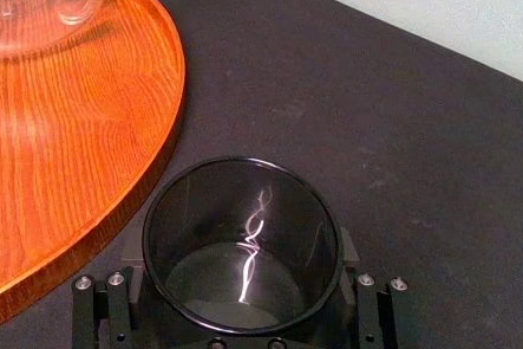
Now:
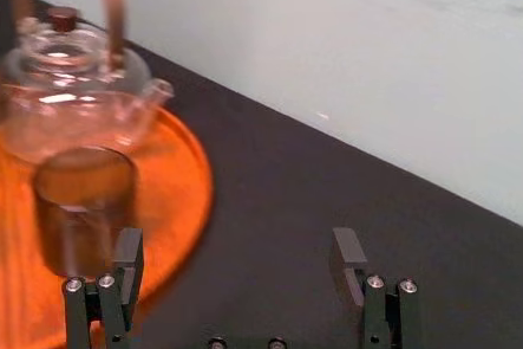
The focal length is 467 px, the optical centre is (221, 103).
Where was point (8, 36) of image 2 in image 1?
out of view
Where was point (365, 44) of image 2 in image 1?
out of view
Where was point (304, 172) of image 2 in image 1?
[309, 51]
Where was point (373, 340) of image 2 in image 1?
on the gripper
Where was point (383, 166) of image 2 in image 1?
[409, 41]
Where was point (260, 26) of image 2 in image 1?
out of view
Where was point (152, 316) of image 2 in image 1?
[105, 256]
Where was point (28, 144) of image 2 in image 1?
out of view
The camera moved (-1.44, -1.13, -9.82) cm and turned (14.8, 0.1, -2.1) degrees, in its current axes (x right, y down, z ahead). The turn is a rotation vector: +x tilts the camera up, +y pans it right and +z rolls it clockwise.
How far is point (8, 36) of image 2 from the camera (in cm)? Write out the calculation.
Match in image 1: out of view, so can't triangulate
Depth by eye ≈ 67.6 cm
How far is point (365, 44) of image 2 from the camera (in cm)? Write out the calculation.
Match in image 1: out of view, so can't triangulate
Depth by eye ≈ 45.6 cm
